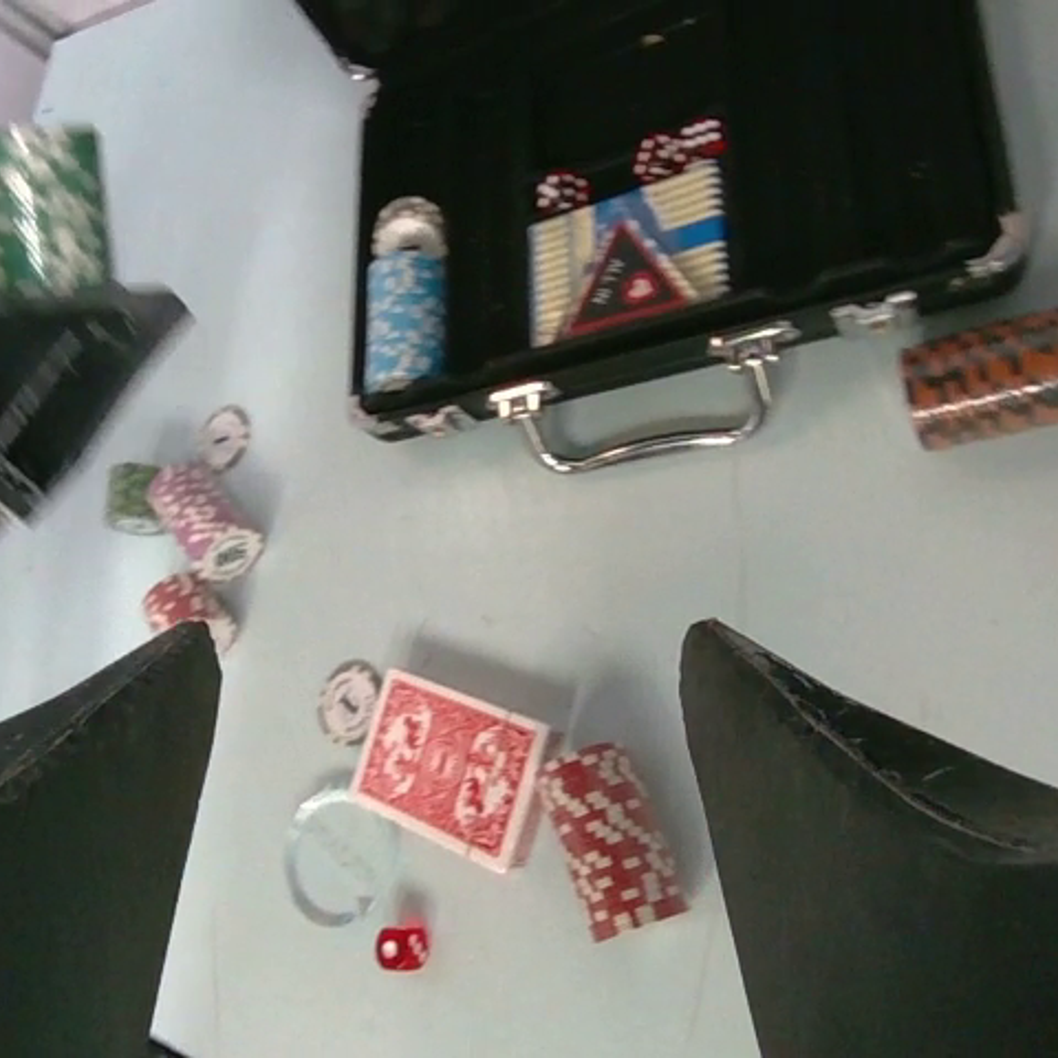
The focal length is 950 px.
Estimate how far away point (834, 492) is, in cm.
37.5
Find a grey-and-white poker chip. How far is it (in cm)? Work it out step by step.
Location: (353, 688)
Endpoints: (335, 742), (360, 662)
Size in pixels = sqrt((360 - 335)^2 + (742 - 662)^2) = 84 px
Real size ≈ 4.2 cm
Distance from the camera = focal length * real size / size in pixels = 950 * 4.2 / 84 = 47.5 cm
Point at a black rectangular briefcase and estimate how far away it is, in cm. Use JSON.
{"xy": [527, 87], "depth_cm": 48.4}
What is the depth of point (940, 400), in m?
0.326
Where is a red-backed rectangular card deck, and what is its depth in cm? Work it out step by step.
Location: (450, 761)
Endpoints: (428, 838), (478, 702)
Size in pixels = sqrt((478 - 428)^2 + (838 - 702)^2) = 145 px
Real size ≈ 6.4 cm
Distance from the camera = focal length * real size / size in pixels = 950 * 6.4 / 145 = 41.9 cm
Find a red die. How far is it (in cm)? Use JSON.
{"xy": [404, 937], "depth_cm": 41.6}
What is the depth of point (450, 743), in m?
0.422
